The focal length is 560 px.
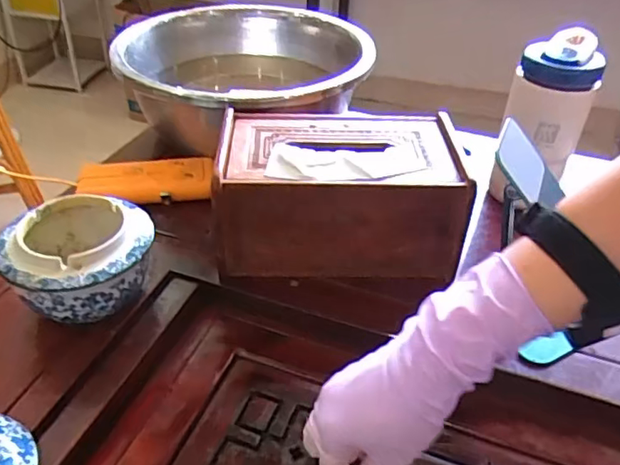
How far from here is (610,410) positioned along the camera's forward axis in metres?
0.430

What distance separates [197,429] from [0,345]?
6.72 inches

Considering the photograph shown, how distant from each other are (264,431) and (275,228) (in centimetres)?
16.9

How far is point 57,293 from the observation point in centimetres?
40.9

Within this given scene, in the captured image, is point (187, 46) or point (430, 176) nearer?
point (430, 176)

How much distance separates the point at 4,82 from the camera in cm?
230.5

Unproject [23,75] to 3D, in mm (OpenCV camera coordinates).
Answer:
(-1205, -660, 2347)

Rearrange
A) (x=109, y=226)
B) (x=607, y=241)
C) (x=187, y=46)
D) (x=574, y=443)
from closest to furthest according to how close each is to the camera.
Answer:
1. (x=607, y=241)
2. (x=574, y=443)
3. (x=109, y=226)
4. (x=187, y=46)

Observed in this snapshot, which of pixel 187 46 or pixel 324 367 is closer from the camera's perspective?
pixel 324 367

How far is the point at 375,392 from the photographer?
33.8cm

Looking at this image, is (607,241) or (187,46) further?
(187,46)

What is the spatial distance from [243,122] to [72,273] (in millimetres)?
224

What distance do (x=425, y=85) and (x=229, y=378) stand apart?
80.84 inches

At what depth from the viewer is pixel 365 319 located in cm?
51.0

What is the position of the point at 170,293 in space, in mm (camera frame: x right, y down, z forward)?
(-129, 56, 515)

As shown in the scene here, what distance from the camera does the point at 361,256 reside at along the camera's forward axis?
1.688ft

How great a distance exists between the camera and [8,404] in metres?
0.403

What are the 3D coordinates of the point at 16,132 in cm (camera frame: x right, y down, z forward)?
(-119.6, -41.0, 227.1)

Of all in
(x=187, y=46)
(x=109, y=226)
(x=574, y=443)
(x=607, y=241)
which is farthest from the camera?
(x=187, y=46)

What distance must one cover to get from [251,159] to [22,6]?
2.339m

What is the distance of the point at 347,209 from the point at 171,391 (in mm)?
210

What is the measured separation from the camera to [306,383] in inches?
18.60

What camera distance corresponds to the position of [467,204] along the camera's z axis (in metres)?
0.479
